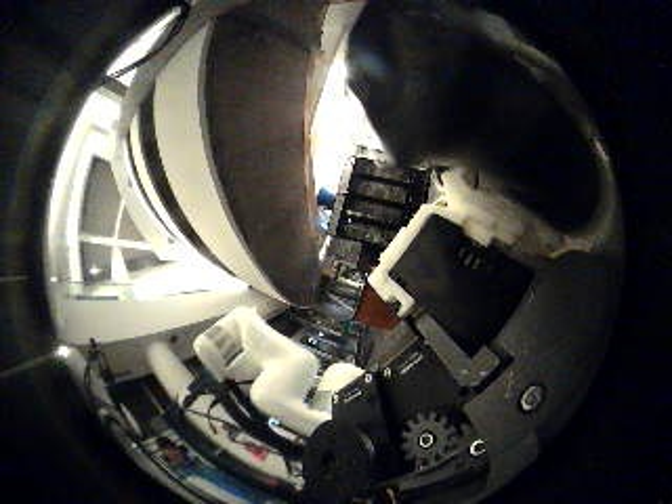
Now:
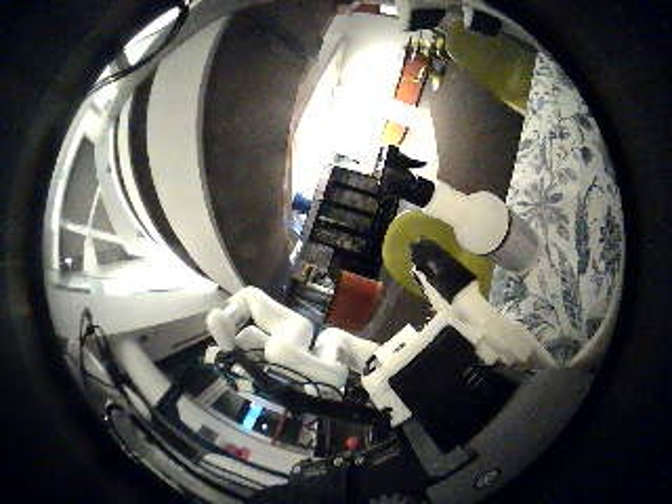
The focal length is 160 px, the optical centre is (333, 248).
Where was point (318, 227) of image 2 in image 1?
[344, 223]
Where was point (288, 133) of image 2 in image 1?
[303, 129]
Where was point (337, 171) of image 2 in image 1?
[359, 162]
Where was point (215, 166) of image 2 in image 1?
[228, 170]
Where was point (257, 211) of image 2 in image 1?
[279, 210]
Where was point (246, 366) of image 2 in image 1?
[230, 408]
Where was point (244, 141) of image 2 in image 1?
[256, 141]
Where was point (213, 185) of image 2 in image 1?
[228, 189]
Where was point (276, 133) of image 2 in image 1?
[289, 130]
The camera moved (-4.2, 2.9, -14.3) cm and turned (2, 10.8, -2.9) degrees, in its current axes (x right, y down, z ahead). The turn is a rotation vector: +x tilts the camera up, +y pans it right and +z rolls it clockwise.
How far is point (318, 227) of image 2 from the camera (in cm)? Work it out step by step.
In image 1: (344, 223)
Lens distortion: small
Without the rotation = (344, 223) rotated by (-2, -10.8, 2.9) degrees = (315, 228)
Disparity in x = 315 - 318 = -3 px, too small to triangulate
Estimated depth ≈ 397.6 cm
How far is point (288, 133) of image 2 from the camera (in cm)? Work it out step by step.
In image 1: (303, 129)
Lens distortion: too large to triangulate
Estimated depth ≈ 224.2 cm
